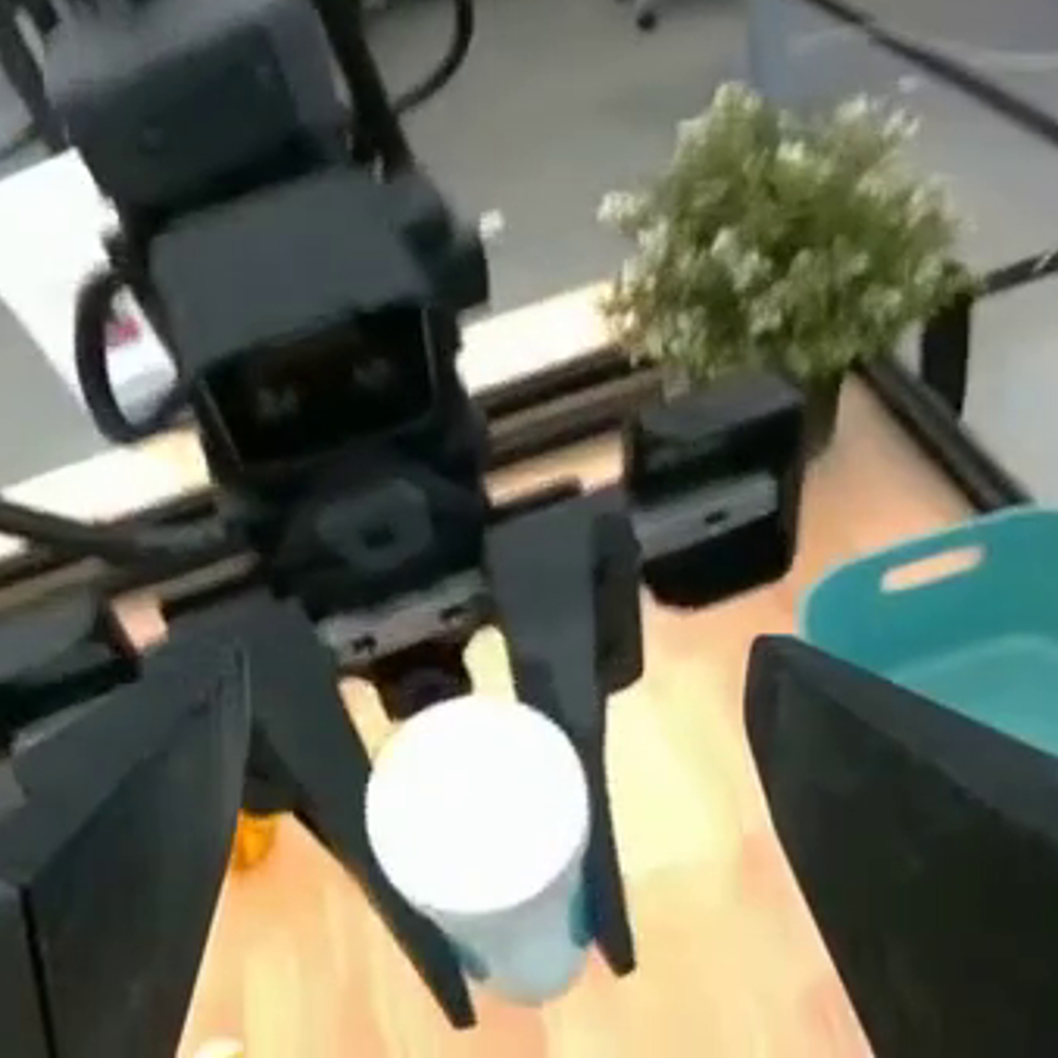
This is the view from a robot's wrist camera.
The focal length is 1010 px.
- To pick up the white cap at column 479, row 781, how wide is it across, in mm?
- 26 mm
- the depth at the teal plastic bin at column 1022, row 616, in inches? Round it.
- 19 in
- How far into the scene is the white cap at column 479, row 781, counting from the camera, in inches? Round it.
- 5 in
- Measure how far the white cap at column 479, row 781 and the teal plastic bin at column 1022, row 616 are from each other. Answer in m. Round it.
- 0.46 m
